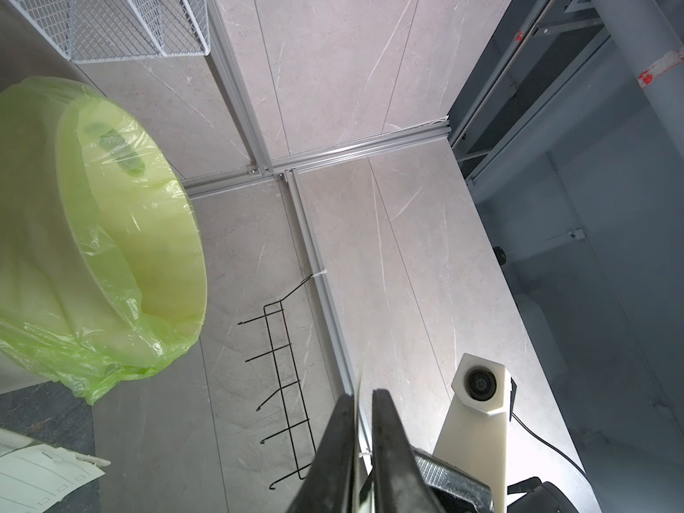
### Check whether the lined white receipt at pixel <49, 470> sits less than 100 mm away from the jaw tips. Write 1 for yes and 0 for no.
0

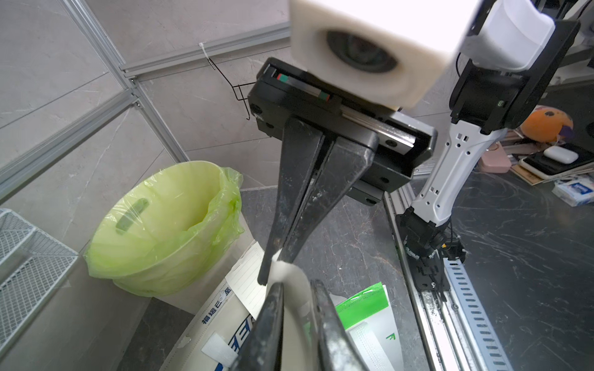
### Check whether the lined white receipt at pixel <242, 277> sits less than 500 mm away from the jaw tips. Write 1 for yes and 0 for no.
1

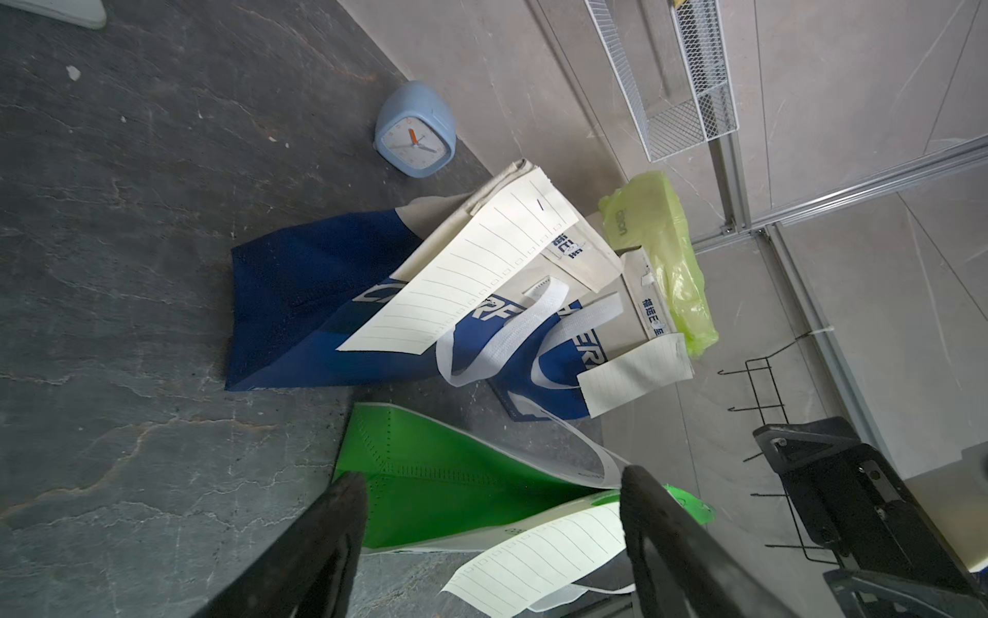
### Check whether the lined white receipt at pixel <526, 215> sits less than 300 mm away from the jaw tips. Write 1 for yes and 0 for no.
1

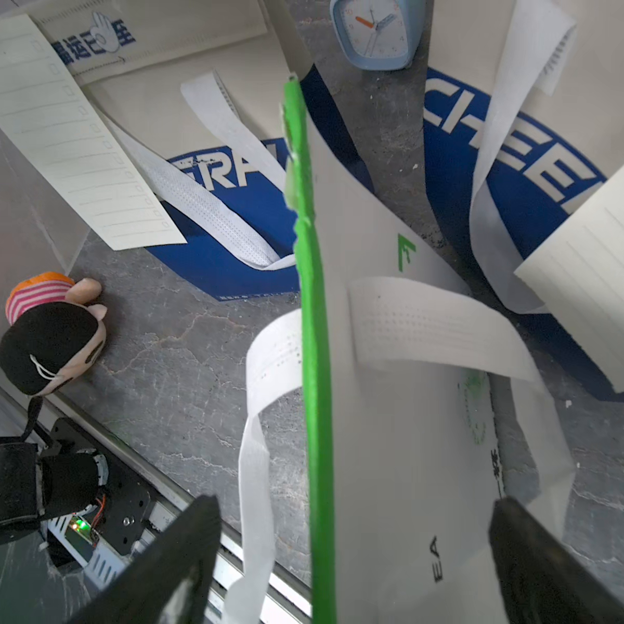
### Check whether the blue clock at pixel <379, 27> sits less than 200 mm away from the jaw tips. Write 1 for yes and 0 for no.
0

